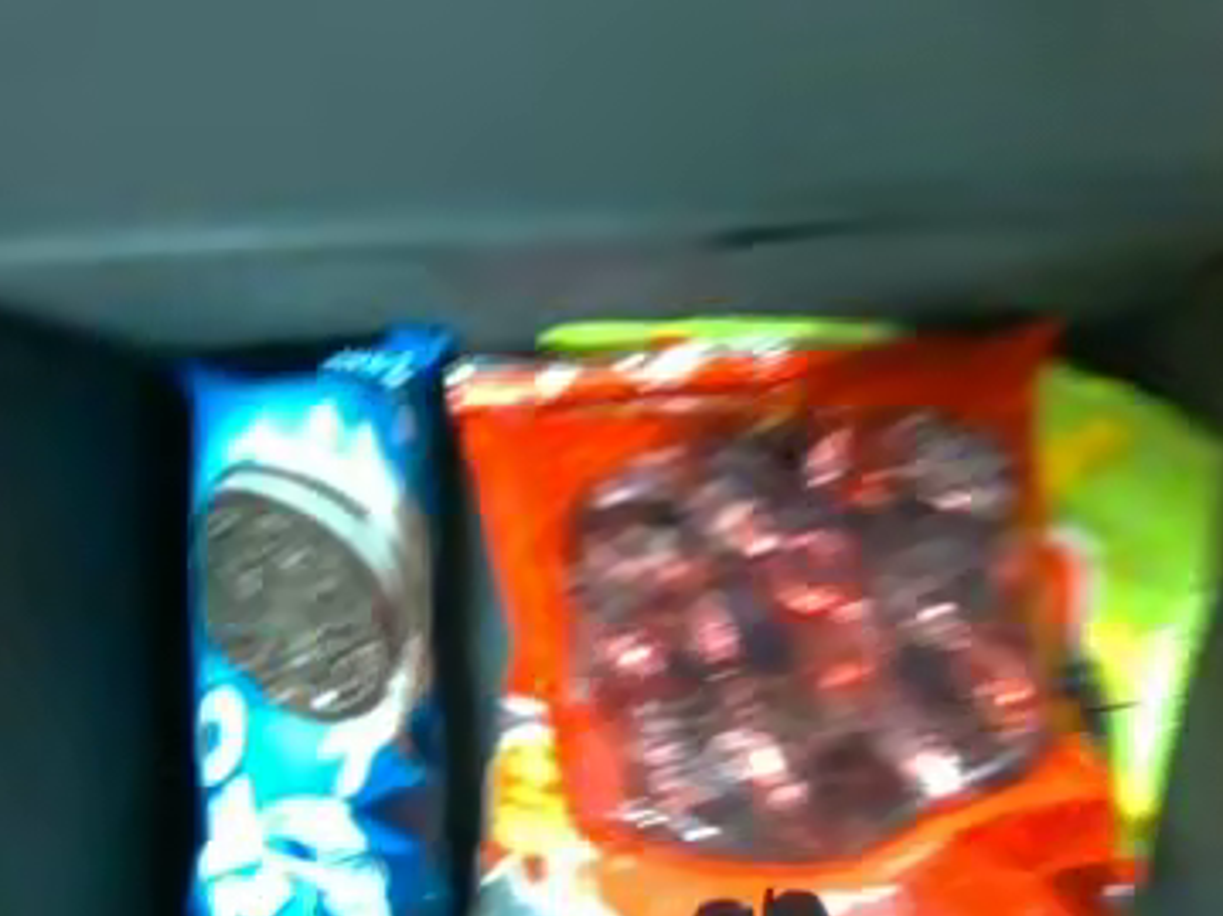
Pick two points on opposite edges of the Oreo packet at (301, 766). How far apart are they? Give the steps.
True size ≈ 4.2 cm
Endpoints: (200, 768), (442, 764)
Apparent size = √((442 - 200)² + (768 - 764)²) = 242 px
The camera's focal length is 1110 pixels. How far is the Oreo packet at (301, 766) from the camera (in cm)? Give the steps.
Distance = focal length · true size / apparent size = 1110 · 4.2 / 242 = 19.3 cm
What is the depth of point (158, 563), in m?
0.203
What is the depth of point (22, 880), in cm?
17.3
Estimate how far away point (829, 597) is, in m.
0.178
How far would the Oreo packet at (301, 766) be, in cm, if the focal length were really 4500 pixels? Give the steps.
Distance = focal length · true size / apparent size = 4500 · 4.2 / 242 = 78.1 cm
